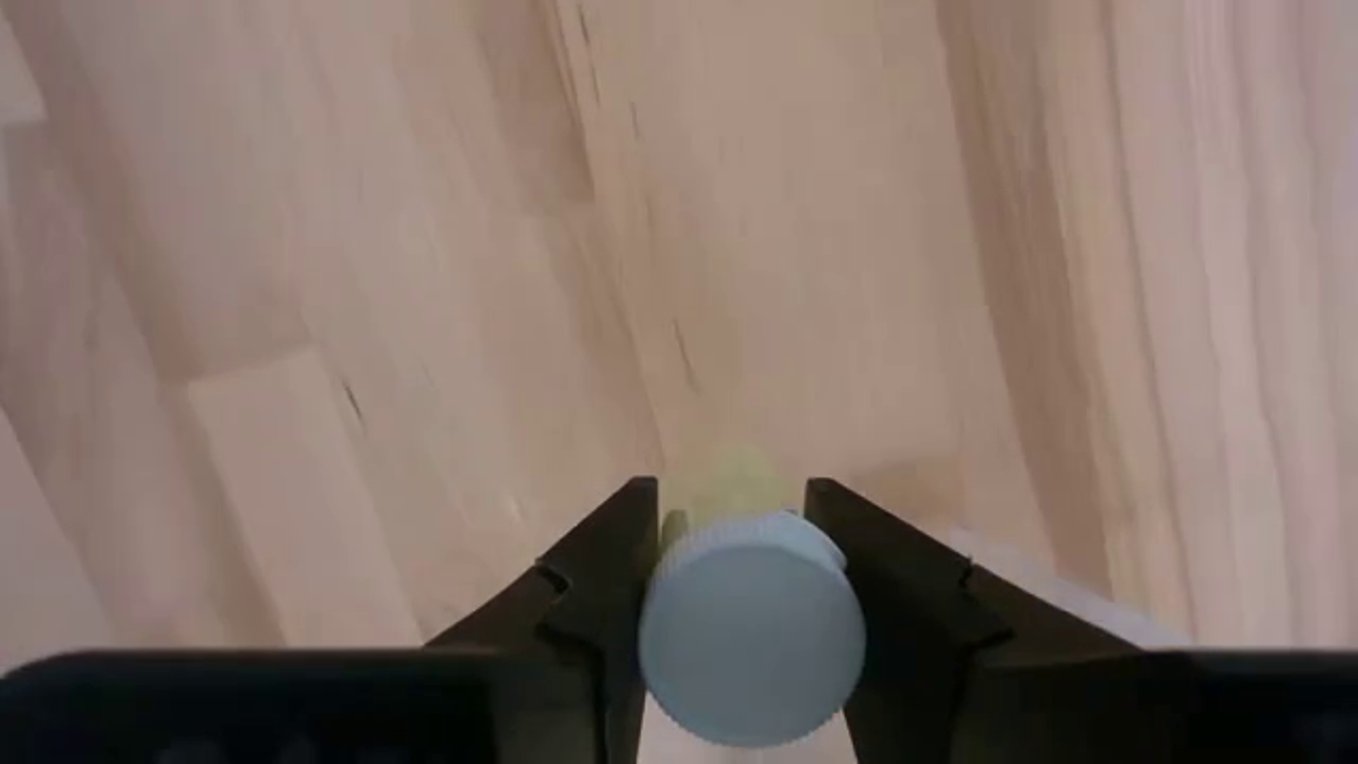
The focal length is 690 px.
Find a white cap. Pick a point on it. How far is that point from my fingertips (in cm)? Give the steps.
Where the fingertips would meet: pixel (746, 503), depth: about 10.9 cm
White cap: pixel (752, 614), depth: about 7.7 cm
Forward = object depth - fingertip depth = 7.7 - 10.9 = -3.2 cm
Right of the fingertips: about -0.2 cm
Down from the fingertips: about 0.7 cm
Total distance = sqrt(forward^2 + right^2 + down^2) = sqrt((-3.2)^2 + (-0.2)^2 + 0.7^2) = 3.3 cm
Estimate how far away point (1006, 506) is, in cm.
22.4
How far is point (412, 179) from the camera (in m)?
0.19
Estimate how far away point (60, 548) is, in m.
0.20
